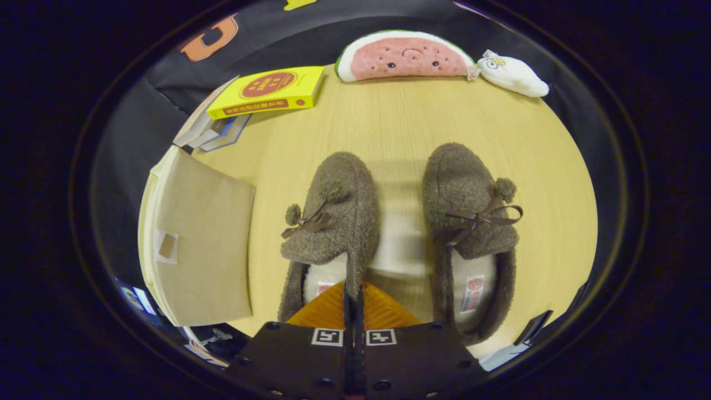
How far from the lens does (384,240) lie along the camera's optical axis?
0.637ft

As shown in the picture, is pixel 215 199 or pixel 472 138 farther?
pixel 472 138

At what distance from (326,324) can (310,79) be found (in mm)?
453

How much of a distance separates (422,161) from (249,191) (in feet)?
0.874

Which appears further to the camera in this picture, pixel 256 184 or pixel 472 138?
pixel 256 184

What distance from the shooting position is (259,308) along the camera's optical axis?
0.621 ft

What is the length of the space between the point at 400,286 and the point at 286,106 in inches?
15.90

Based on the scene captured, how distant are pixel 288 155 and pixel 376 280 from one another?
249 mm

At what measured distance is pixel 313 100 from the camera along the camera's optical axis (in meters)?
0.296

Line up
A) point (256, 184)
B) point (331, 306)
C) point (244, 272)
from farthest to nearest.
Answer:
point (256, 184) > point (244, 272) > point (331, 306)

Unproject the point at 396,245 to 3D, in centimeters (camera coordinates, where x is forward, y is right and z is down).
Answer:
(19.0, 3.9, 5.4)

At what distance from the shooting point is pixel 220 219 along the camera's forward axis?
0.188m

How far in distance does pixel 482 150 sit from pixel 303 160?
272mm

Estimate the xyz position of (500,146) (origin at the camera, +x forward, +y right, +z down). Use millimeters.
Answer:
(201, 218, -101)

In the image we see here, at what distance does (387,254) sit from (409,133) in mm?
195

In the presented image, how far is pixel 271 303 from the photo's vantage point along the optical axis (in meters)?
0.190

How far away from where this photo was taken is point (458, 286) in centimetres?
12.7

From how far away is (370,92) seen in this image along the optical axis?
0.294m

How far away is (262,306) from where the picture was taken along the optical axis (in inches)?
7.46

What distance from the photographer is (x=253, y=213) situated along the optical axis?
0.246m

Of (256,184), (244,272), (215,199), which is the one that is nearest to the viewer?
(215,199)

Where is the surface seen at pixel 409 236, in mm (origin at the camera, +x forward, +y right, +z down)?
(190, 53, 42)

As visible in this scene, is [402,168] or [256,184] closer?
[402,168]
